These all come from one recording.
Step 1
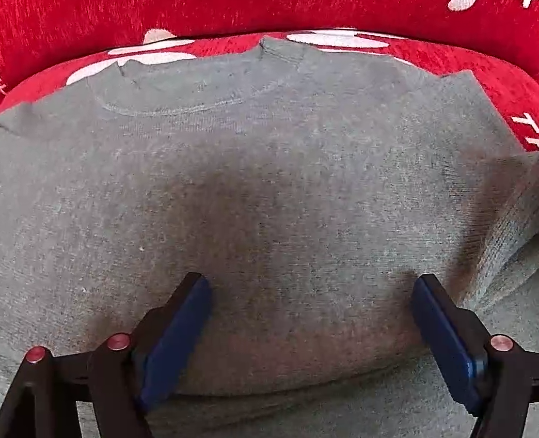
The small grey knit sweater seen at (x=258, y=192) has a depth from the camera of 15.4 centimeters.
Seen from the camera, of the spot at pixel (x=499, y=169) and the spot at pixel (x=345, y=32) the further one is the spot at pixel (x=345, y=32).
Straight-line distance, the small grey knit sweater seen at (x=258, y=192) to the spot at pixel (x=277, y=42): 14.3 centimeters.
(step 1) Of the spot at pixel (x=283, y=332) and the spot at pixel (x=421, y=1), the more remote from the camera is the spot at pixel (x=421, y=1).
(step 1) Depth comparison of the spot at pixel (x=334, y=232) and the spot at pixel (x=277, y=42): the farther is the spot at pixel (x=277, y=42).
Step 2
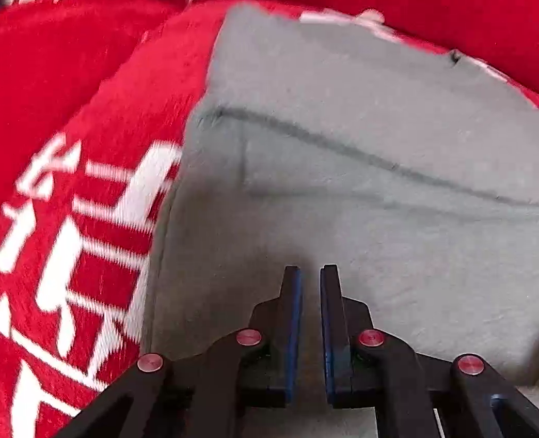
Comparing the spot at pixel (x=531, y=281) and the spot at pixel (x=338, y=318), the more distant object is the spot at pixel (x=531, y=281).
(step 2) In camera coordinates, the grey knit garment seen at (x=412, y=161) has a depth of 18.0 centimeters.
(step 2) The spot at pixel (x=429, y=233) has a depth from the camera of 16.9 centimeters.
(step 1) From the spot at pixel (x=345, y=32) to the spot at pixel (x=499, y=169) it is 22.2 centimeters.
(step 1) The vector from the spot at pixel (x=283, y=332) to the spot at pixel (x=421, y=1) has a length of 31.1 centimeters.
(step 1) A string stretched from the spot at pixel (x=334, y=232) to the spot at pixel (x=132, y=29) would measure 27.6 centimeters.
